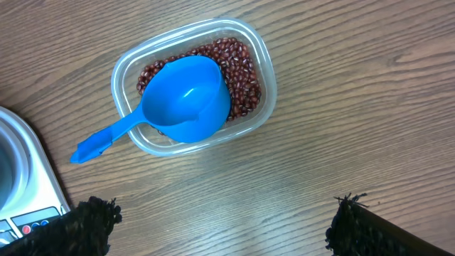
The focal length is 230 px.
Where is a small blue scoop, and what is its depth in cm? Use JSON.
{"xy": [183, 107], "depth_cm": 26.7}
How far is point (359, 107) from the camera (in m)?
0.301
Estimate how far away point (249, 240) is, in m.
0.338
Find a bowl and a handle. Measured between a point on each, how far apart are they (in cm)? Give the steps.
Bowl: pixel (171, 43), depth: about 22.9 cm
Handle: pixel (92, 146), depth: about 22.4 cm
Offset in the image plane: about 12.7 cm
Depth offset = 22.9 - 22.4 = 0.5 cm
Straight-line distance = sqrt(offset in the image plane^2 + depth offset^2) = sqrt(12.7^2 + 0.5^2) = 12.7 cm
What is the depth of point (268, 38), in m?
0.287
